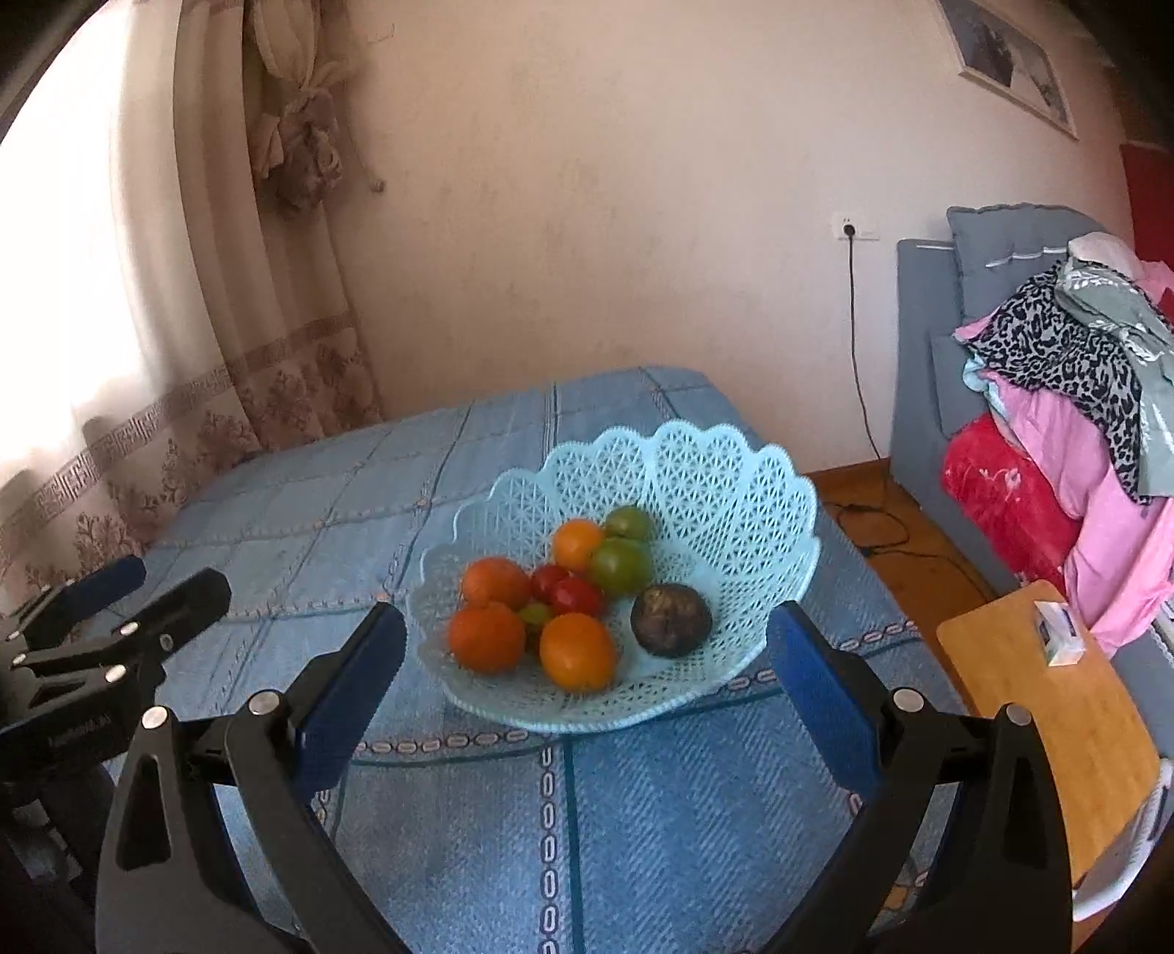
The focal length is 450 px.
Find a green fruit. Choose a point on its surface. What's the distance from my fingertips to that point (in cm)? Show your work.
Where the fingertips would meet: pixel (584, 606), depth ~ 12.9 cm
Green fruit: pixel (621, 564), depth ~ 24.3 cm
Ahead = object depth - fingertip depth = 24.3 - 12.9 = 11.4 cm
Right of the fingertips ~ 2.1 cm
Down from the fingertips ~ 0.8 cm
Distance = sqrt(ahead**2 + right**2 + down**2) = sqrt(11.4**2 + 2.1**2 + 0.8**2) = 11.6 cm
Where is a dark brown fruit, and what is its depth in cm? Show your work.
Location: (670, 614)
Opposite edges: (637, 638), (703, 599)
Apparent span = sqrt((703 - 637)**2 + (638 - 599)**2) = 77 px
True span ~ 3.8 cm
Depth = focal length * true span / apparent span = 450 * 3.8 / 77 = 22.2 cm
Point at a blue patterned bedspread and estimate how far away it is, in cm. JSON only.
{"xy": [682, 833], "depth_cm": 13.4}
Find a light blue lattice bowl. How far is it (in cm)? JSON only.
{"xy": [735, 514], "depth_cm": 25.7}
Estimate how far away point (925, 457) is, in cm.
118.2
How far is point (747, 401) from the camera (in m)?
1.325
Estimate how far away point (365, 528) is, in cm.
40.1
